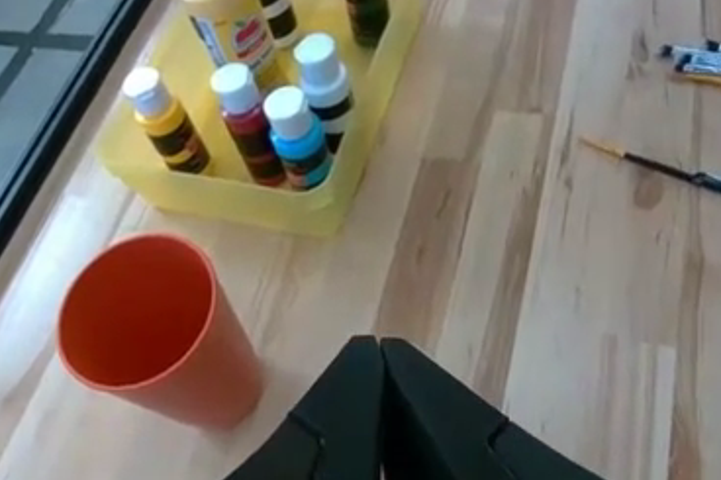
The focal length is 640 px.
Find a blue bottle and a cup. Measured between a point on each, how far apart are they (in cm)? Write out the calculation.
Blue bottle: at (298, 138), depth: about 39.8 cm
Cup: at (155, 345), depth: about 37.6 cm
Offset across the image: about 15.3 cm
Depth offset = 39.8 - 37.6 = 2.2 cm
Distance = sqrt(offset across the image^2 + depth offset^2) = sqrt(15.3^2 + 2.2^2) = 15.5 cm
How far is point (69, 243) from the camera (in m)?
0.509
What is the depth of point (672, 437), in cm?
33.9
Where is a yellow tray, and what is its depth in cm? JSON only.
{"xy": [224, 196], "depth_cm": 43.9}
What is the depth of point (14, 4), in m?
2.323
